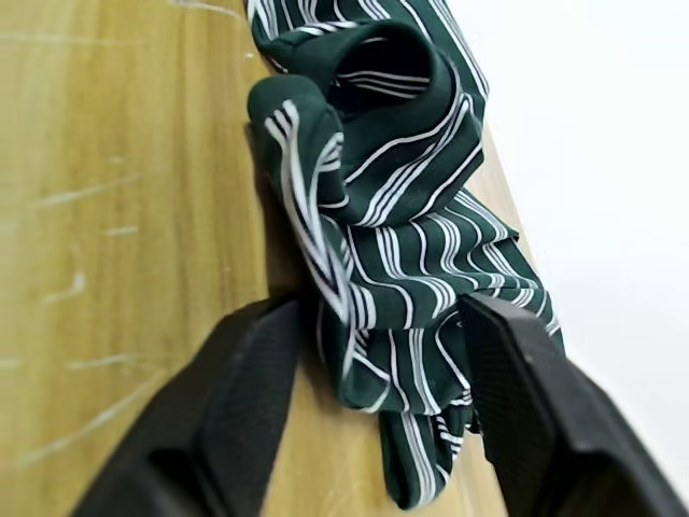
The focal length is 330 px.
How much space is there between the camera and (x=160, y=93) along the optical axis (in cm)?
9.7

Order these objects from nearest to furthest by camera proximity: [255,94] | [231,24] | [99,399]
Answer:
1. [99,399]
2. [255,94]
3. [231,24]

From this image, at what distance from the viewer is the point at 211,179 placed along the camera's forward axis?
4.01 inches

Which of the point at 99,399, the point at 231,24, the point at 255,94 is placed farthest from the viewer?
the point at 231,24

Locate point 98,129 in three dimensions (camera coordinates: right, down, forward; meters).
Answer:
(-0.063, -0.037, 0.083)

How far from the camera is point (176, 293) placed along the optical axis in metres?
0.086

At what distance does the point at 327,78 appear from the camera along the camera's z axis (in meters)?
0.117

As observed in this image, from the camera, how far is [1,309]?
66 millimetres

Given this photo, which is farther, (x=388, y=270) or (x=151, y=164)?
(x=388, y=270)

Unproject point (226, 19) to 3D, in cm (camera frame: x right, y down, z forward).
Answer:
(-4.6, -9.8, 12.6)

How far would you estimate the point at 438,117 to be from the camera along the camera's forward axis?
12.0cm

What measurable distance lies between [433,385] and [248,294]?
0.276ft

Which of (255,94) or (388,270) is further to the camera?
(388,270)

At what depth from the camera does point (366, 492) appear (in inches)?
4.93

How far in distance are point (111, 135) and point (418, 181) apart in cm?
10.2

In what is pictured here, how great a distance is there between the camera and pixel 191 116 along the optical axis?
0.103m

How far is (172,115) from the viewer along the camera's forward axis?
9.8 cm

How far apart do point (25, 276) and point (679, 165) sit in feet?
2.542

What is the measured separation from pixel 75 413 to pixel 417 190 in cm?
12.5

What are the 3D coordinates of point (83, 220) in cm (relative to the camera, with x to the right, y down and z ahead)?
(-6.1, -1.2, 7.6)

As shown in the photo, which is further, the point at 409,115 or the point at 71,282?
the point at 409,115

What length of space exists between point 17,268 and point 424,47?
0.444 ft

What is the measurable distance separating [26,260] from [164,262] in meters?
0.027
